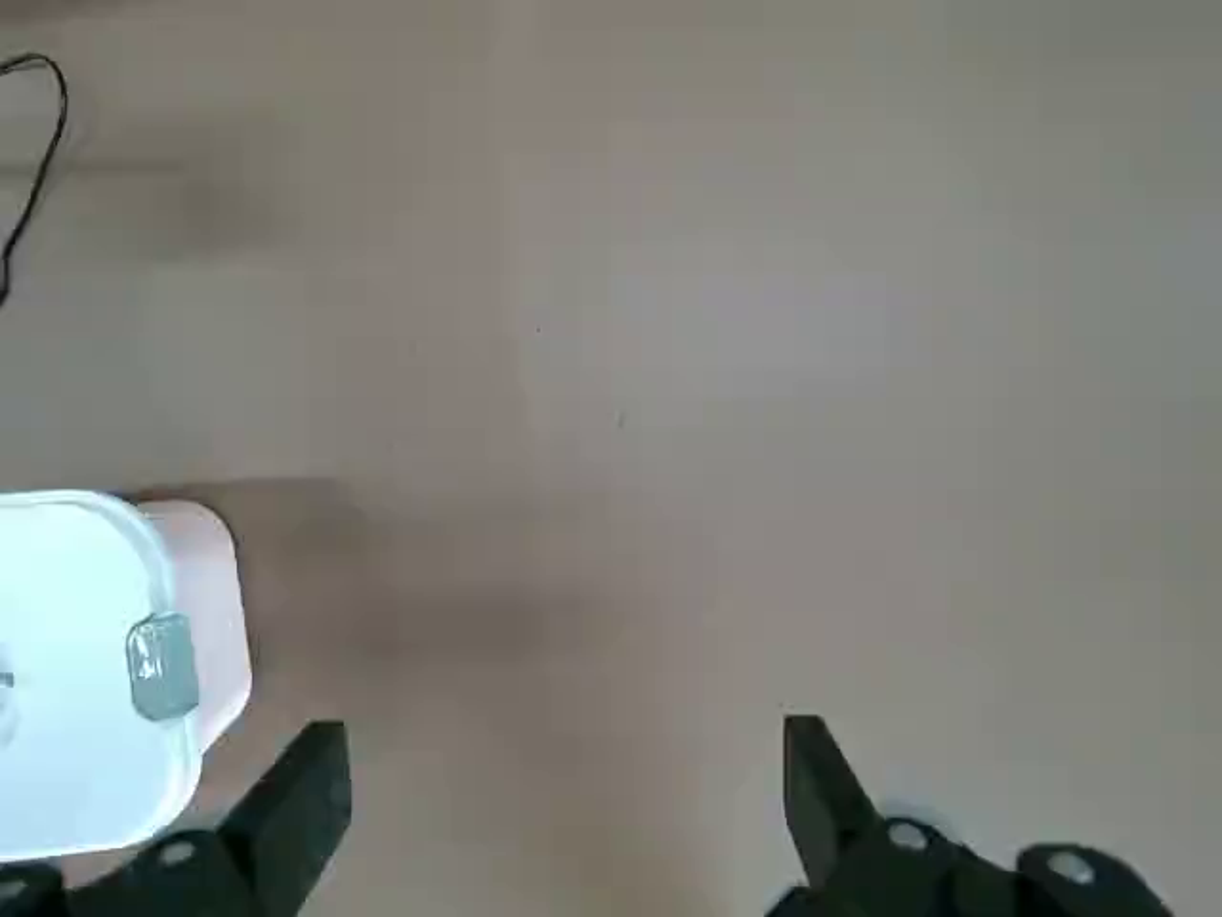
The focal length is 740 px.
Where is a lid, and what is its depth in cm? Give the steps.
Location: (100, 688)
Endpoints: (100, 495), (100, 849)
Size in the image = 849 - 495 = 354 px
Physical size ~ 23.0 cm
Depth = focal length * physical size / size in the image = 740 * 23.0 / 354 = 48.1 cm
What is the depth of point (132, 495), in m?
0.613
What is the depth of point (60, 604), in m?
0.466
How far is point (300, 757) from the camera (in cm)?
13.0
